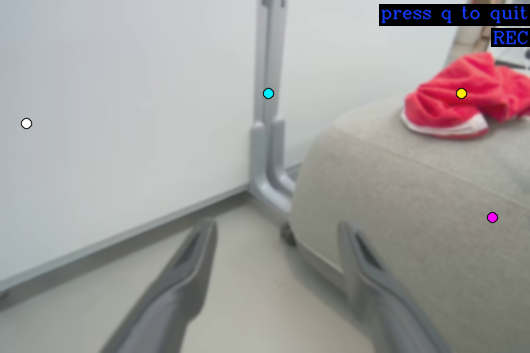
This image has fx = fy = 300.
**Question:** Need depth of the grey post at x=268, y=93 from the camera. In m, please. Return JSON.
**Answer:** {"answer_m": 0.683}

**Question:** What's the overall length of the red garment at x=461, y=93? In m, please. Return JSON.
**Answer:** {"answer_m": 0.190}

